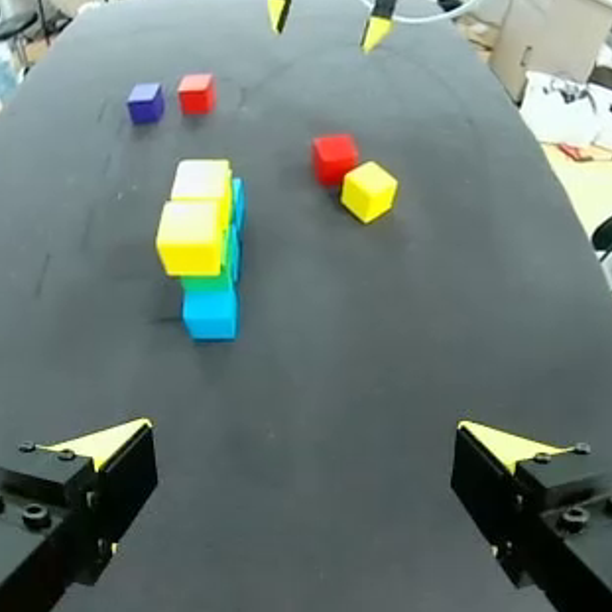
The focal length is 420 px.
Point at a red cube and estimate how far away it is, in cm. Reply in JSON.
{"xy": [333, 150], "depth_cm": 33.8}
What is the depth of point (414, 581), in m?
0.192
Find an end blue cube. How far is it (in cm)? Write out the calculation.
Position in the image: (211, 311)
Opposite edges: (183, 314), (237, 314)
Size in pixels = 237 - 183 = 54 px
Actual size ~ 3.4 cm
Depth = focal length * actual size / size in pixels = 420 * 3.4 / 54 = 26.4 cm
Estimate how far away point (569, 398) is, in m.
0.255
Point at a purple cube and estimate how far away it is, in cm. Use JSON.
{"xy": [146, 101], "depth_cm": 37.5}
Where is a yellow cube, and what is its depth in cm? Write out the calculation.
Position in the image: (368, 189)
Opposite edges: (349, 171), (387, 209)
Size in pixels = sqrt((387 - 349)**2 + (209 - 171)**2) = 54 px
Actual size ~ 4.3 cm
Depth = focal length * actual size / size in pixels = 420 * 4.3 / 54 = 33.4 cm
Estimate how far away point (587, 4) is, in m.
1.241
